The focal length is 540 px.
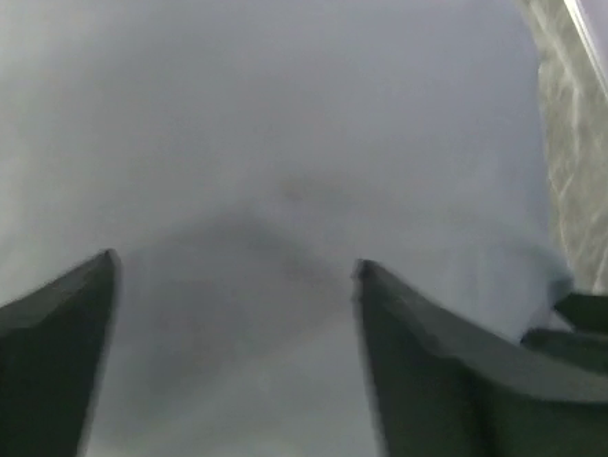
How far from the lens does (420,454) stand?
98 mm

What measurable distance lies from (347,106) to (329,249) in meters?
0.061

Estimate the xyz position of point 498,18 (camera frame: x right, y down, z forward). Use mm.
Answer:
(110, -119, 309)

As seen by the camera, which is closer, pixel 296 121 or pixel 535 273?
pixel 296 121

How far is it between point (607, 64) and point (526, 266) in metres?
0.404

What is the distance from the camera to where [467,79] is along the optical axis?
269 mm

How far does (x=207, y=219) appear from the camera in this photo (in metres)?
0.197

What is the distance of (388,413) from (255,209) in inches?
4.02

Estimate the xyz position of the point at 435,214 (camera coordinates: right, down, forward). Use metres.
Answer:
(0.058, -0.007, 0.244)

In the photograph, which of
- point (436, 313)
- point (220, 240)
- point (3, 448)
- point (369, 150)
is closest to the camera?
point (3, 448)

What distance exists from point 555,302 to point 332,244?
6.80 inches

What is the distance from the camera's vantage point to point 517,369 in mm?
79

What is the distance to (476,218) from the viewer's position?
25.6 centimetres

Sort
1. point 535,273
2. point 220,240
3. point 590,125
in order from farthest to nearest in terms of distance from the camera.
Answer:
point 590,125 > point 535,273 > point 220,240

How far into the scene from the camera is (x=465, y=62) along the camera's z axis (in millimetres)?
273

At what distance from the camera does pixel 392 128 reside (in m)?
0.237

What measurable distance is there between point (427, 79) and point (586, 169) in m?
0.357

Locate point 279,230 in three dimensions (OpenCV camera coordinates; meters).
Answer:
(-0.009, 0.001, 0.208)

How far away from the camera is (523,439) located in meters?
0.061

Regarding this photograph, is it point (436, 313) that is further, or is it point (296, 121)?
point (296, 121)

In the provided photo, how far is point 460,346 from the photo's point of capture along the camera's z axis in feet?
0.293

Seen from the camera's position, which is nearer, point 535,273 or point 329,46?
point 329,46

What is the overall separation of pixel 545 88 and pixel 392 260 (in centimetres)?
38.1
